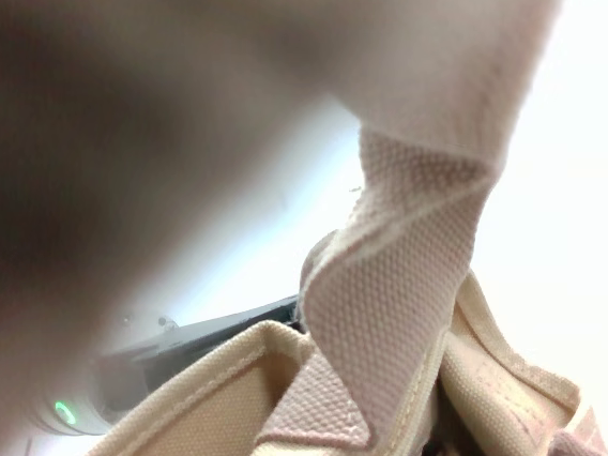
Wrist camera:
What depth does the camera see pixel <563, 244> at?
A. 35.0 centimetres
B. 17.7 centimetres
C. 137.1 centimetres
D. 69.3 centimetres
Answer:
D
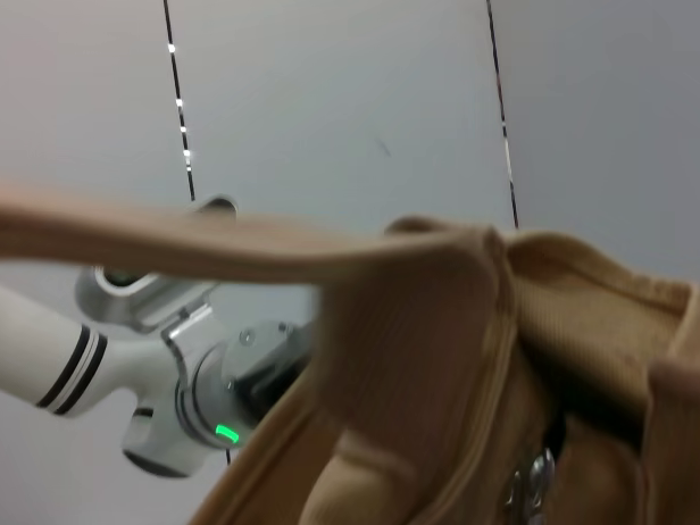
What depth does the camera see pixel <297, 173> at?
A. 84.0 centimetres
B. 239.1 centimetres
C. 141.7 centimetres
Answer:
A
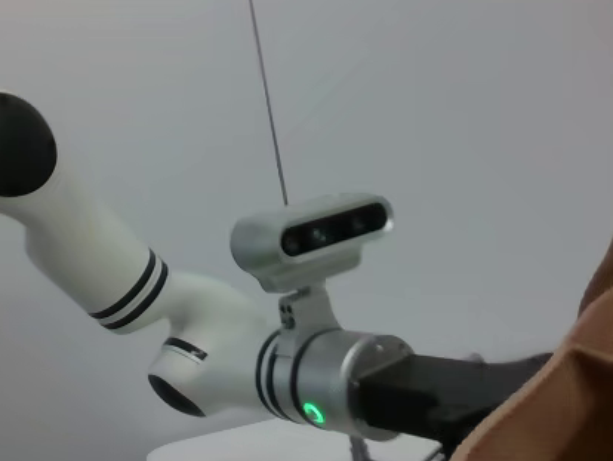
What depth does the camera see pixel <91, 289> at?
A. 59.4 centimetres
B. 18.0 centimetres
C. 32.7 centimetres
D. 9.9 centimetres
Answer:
A
